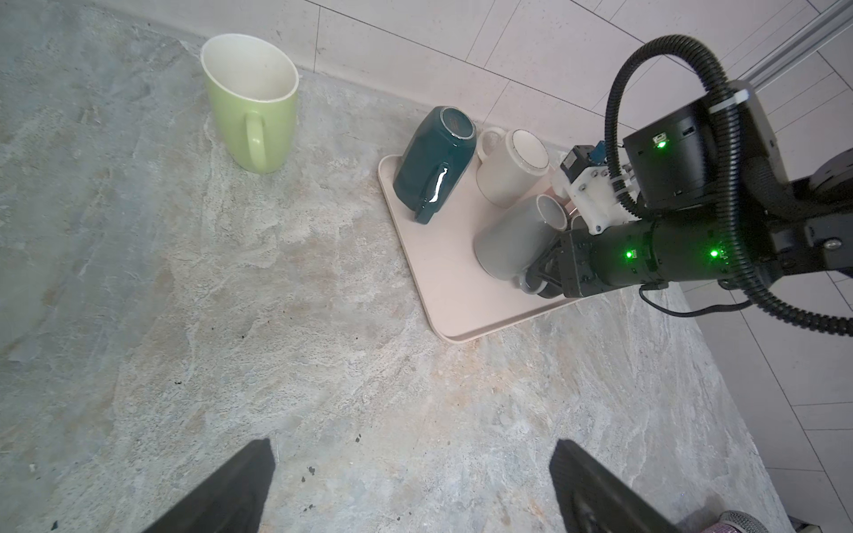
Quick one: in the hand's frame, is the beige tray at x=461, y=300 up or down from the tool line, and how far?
114 mm down.

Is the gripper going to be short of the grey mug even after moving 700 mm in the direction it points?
No.

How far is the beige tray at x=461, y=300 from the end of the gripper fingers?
Around 307 mm.

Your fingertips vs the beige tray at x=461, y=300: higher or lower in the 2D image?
Lower.

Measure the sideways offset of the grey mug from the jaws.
123 mm to the right.

